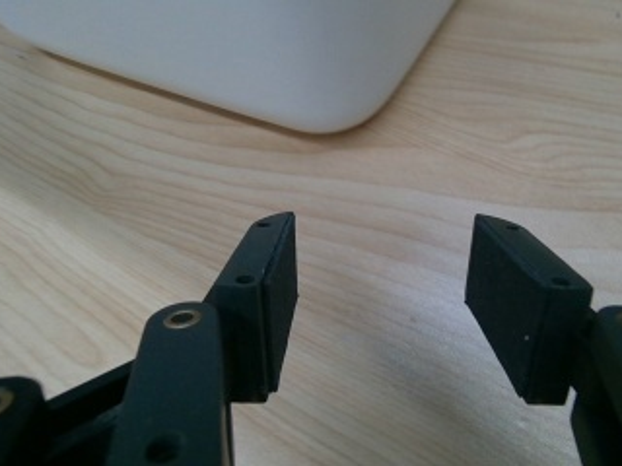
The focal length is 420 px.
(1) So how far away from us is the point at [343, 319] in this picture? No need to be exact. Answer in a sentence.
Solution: The z-distance from the camera to the point at [343, 319] is 14 centimetres.
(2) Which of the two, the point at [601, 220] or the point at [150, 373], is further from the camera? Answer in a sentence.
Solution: Measured from the camera, the farther of the point at [601, 220] and the point at [150, 373] is the point at [601, 220].
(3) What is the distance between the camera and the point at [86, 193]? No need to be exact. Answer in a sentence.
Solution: The point at [86, 193] appears at a camera distance of 20 centimetres.
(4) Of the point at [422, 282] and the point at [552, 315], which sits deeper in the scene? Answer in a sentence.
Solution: Of the point at [422, 282] and the point at [552, 315], the one sitting further away is the point at [422, 282].
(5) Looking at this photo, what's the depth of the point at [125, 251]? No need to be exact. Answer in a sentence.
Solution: Relative to the camera, the point at [125, 251] sits at a depth of 18 centimetres.
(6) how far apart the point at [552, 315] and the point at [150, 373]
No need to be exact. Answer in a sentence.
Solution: The segment joining the point at [552, 315] and the point at [150, 373] has a length of 6 centimetres.
